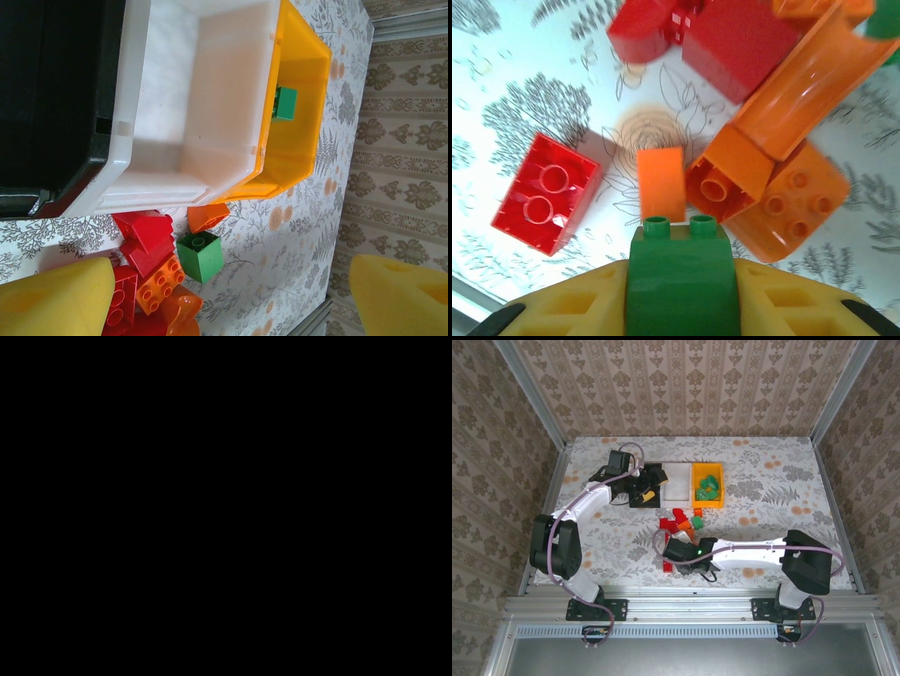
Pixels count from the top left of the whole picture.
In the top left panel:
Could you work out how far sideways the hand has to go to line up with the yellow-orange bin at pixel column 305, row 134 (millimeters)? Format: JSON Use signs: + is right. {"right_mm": 88}
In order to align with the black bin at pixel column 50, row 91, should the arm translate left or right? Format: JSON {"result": "left"}
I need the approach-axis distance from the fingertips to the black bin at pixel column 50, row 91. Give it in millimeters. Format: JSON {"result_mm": 90}
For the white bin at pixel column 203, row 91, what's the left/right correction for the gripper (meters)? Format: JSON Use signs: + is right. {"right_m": -0.023}
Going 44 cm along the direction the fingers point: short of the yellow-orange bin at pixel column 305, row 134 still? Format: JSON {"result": false}
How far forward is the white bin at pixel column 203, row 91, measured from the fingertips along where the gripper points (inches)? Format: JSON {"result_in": 7.2}
